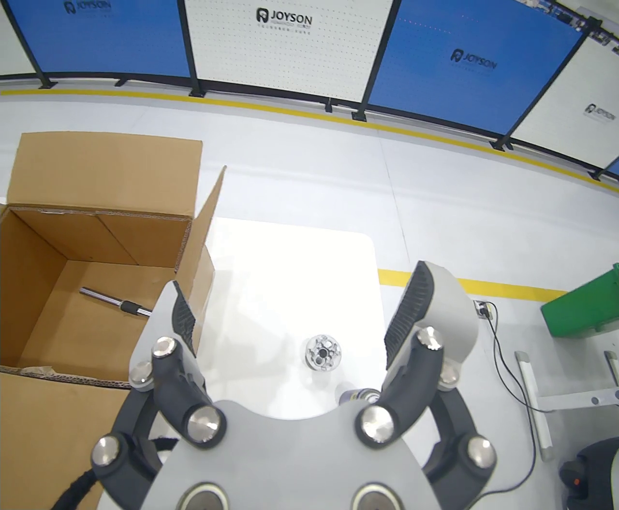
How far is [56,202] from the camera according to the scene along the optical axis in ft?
1.039

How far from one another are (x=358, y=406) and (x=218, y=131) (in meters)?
2.034

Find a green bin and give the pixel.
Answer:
[585, 309]

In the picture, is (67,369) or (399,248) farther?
(399,248)

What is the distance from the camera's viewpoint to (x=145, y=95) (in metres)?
1.838

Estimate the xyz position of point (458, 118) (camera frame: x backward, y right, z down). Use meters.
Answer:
(-2.052, 1.467, -1.321)

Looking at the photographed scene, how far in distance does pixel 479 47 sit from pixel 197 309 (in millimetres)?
2600

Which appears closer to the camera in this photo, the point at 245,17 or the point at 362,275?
the point at 362,275

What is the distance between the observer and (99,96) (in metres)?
1.760

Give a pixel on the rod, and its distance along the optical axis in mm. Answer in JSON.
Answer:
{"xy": [113, 301], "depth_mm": 405}

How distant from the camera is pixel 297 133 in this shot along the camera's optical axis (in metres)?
1.840

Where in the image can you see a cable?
(500, 347)

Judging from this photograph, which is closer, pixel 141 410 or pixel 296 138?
pixel 141 410

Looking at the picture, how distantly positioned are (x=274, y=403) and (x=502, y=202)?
2264mm

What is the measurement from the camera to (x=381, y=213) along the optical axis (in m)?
1.500

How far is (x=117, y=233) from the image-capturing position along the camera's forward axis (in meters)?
0.373

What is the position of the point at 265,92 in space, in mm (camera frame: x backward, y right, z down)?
(-2017, -327, -1502)

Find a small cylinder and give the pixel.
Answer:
[357, 397]

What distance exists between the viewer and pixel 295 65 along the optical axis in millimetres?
1840

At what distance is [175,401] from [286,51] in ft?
7.910

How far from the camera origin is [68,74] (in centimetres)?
177.0

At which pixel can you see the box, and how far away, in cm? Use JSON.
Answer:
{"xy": [110, 179], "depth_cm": 32.6}
